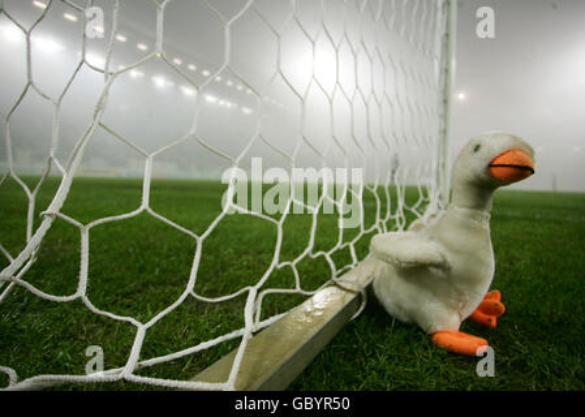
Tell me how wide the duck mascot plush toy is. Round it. That'd be about 18 cm.
